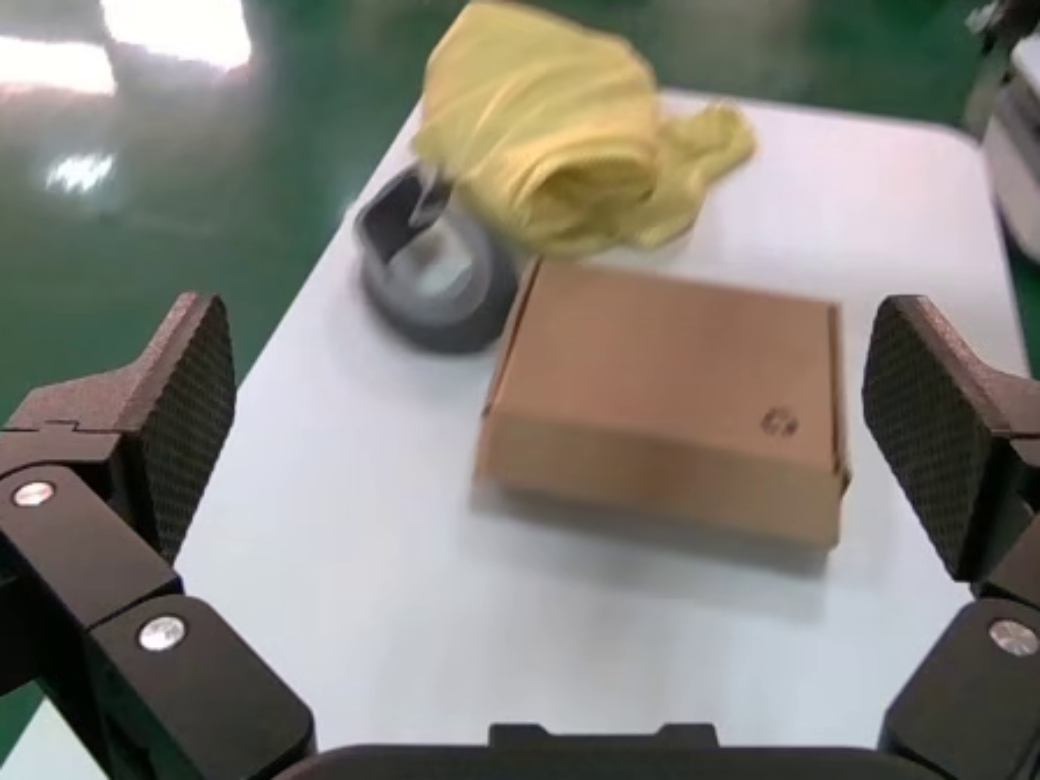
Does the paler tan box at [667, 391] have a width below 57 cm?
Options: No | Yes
Yes

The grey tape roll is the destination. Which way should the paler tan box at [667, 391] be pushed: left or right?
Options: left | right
left

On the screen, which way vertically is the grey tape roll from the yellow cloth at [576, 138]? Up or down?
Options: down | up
down

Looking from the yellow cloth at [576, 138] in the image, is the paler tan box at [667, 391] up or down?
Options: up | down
down

